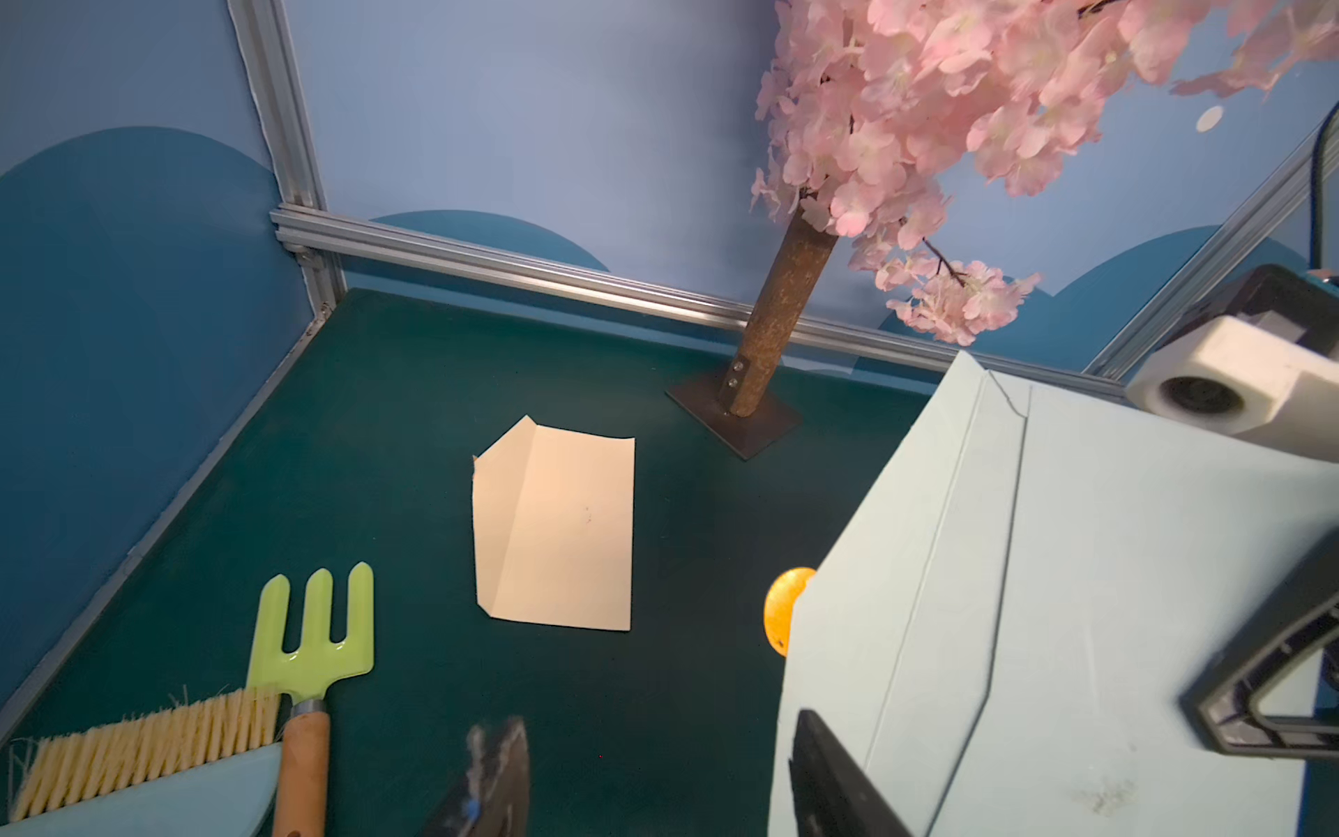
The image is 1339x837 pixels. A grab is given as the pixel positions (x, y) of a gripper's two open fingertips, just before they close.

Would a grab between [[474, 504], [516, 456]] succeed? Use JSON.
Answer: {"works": false, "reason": "too_narrow"}

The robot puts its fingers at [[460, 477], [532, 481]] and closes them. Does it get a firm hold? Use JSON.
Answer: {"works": true}

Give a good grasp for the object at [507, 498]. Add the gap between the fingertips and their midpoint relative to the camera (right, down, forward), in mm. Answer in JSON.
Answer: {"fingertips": [[446, 499], [540, 478]], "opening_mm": 81, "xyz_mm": [-148, 28, 420]}

